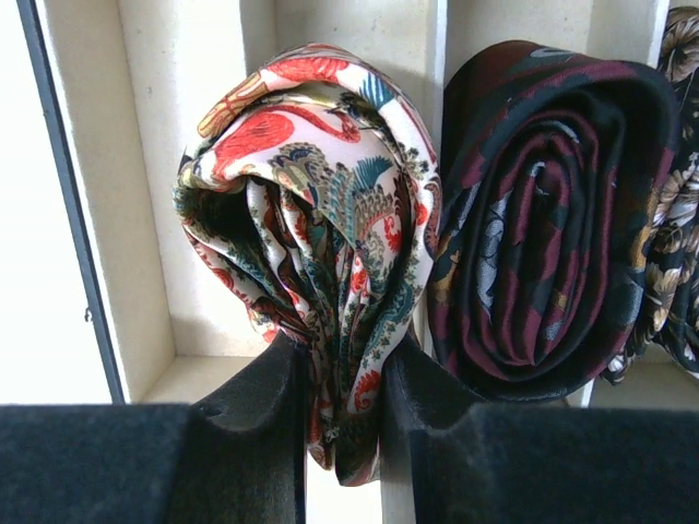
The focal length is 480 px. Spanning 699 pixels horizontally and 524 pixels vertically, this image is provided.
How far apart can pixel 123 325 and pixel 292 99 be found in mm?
129

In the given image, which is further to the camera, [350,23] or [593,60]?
[350,23]

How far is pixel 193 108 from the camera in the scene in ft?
0.610

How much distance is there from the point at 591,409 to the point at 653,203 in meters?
0.108

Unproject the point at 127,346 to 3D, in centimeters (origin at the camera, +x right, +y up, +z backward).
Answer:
(-8.6, -3.3, -18.3)

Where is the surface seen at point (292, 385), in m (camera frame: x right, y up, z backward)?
(-0.011, -0.023, -0.087)

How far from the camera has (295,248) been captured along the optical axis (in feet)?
0.327

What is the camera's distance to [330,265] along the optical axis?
3.92 inches

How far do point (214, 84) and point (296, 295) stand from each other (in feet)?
0.387

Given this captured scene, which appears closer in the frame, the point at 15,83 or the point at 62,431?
the point at 62,431

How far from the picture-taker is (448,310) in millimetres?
151

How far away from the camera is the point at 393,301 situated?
97mm

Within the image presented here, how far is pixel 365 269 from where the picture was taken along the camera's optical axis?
0.303ft

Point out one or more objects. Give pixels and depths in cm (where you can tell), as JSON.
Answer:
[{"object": "rolled tie", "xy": [316, 186]}, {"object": "divider", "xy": [436, 66]}, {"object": "dark red roll", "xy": [534, 218], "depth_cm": 13.5}]

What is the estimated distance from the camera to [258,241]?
0.102 meters

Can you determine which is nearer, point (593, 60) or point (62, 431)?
point (62, 431)

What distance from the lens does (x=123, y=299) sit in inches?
7.10

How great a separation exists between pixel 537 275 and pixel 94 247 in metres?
0.145
